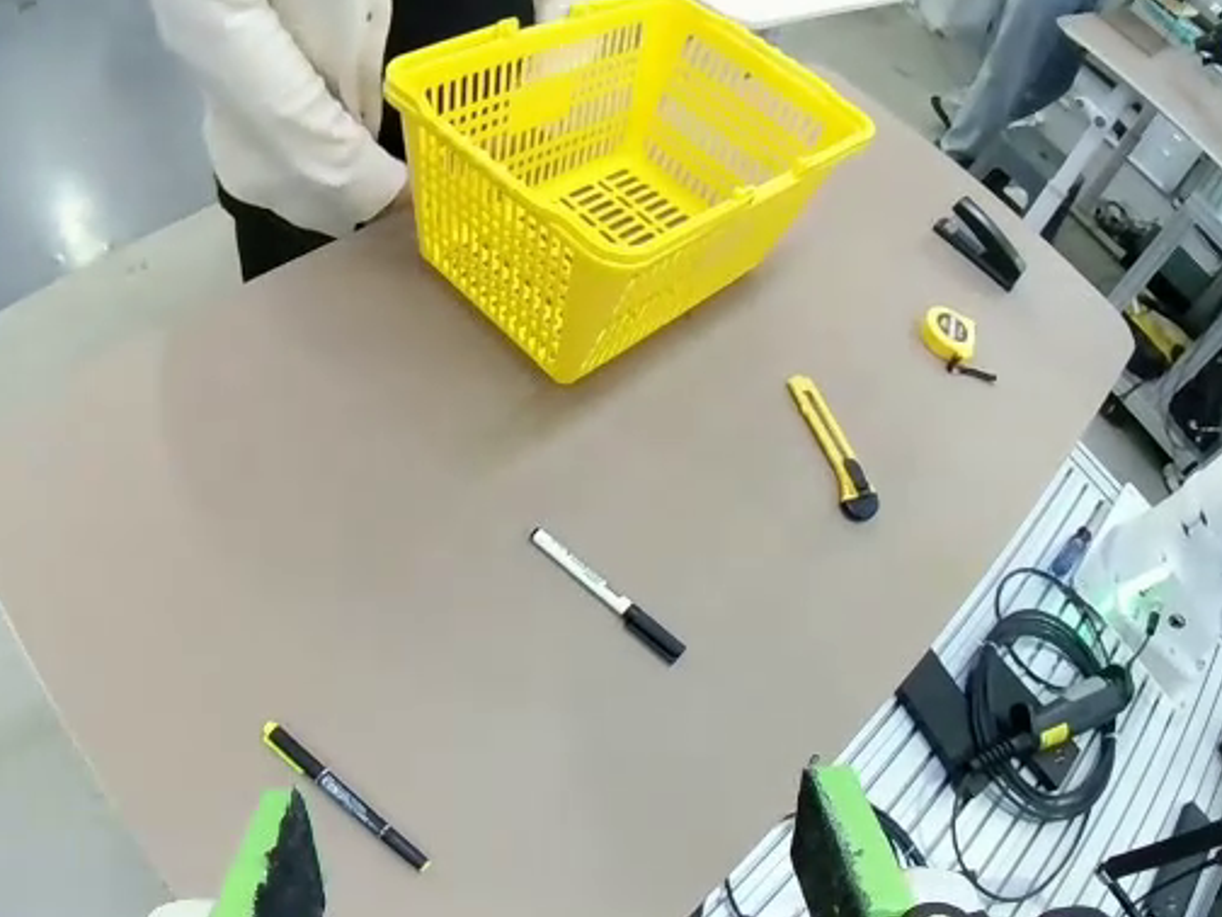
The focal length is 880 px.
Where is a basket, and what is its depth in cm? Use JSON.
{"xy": [614, 156], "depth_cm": 84.2}
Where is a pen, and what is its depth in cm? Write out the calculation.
Position in the image: (636, 617)
Endpoints: (532, 531), (678, 656)
Span in the image = sqrt((678 - 532)^2 + (656 - 531)^2) = 192 px
Physical span: about 13.7 cm
Distance = focal length * physical span / span in the image = 880 * 13.7 / 192 = 62.8 cm
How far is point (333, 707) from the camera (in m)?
0.551
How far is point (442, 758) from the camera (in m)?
0.547
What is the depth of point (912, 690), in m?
0.778
